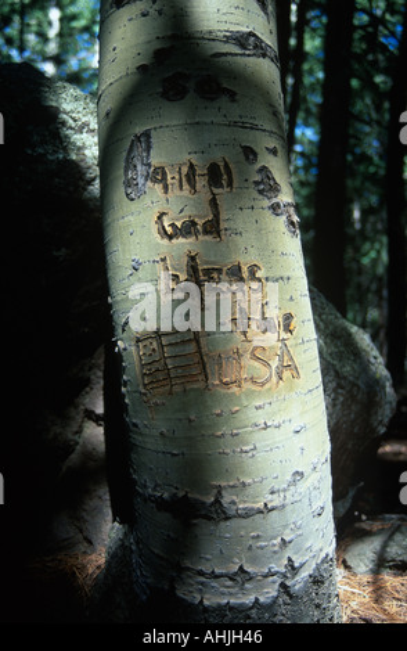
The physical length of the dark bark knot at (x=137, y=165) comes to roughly 10 cm.
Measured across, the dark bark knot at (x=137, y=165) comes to 4 cm.
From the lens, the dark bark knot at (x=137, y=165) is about 72 cm away.
